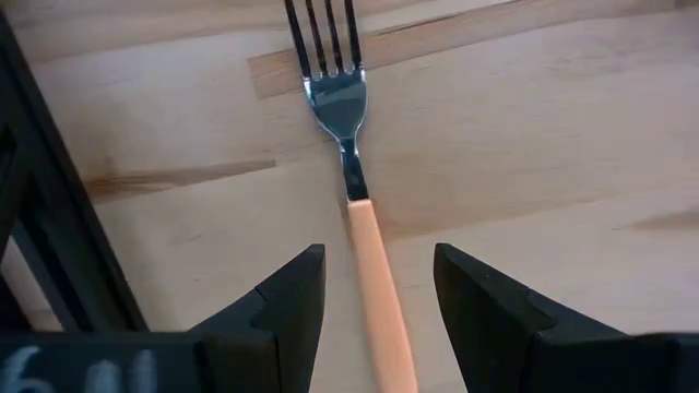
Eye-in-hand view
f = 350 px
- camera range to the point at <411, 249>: 16.8cm
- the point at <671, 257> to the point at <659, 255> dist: 0.6cm
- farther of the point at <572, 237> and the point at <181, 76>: the point at <572, 237>
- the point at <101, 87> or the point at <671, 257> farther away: the point at <671, 257>
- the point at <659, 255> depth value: 17.1cm
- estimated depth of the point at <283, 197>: 15.9cm
